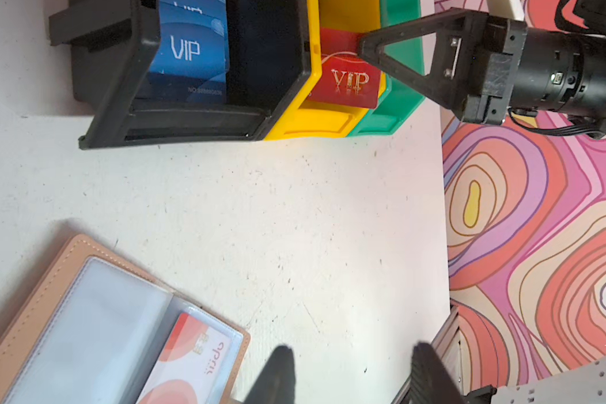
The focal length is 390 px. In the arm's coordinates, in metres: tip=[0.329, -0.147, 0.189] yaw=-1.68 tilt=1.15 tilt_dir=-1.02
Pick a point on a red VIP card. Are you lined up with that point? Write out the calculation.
Red VIP card: at (347, 80)
Where the gripper would land if it went straight down: (14, 292)
Gap right in the picture ~ 0.177 m
Gap up in the picture ~ 0.130 m
Picture right, in the arm's axes = (cos(yaw), sin(yaw)) = (cos(-1.68), sin(-1.68)) = (-0.109, -0.994)
Picture up, in the arm's axes = (-sin(yaw), cos(yaw)) = (0.994, -0.109)
Move = gap right * picture right + gap up * picture up = 0.177 * (-0.109, -0.994) + 0.130 * (0.994, -0.109) = (0.110, -0.190) m
Target = tip + move = (0.329, -0.147) + (0.110, -0.190) = (0.439, -0.337) m
Distance to move = sqrt(0.110**2 + (-0.190)**2) = 0.220 m
Lined up (within 0.02 m)? 0.220 >= 0.02, so no
